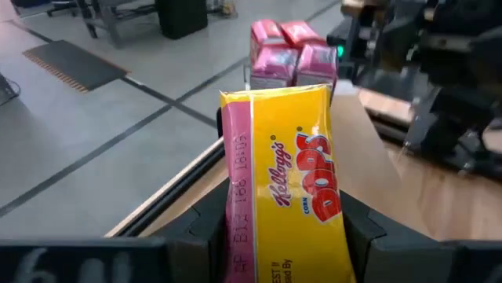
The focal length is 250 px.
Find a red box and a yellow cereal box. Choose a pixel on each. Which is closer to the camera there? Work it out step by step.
Red box: pixel (267, 36), depth ≈ 31.4 cm
Yellow cereal box: pixel (285, 219), depth ≈ 6.8 cm
Compare the depths: 6.8 < 31.4
Answer: yellow cereal box
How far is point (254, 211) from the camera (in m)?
0.070
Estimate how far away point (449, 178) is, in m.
0.490
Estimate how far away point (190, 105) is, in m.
2.136
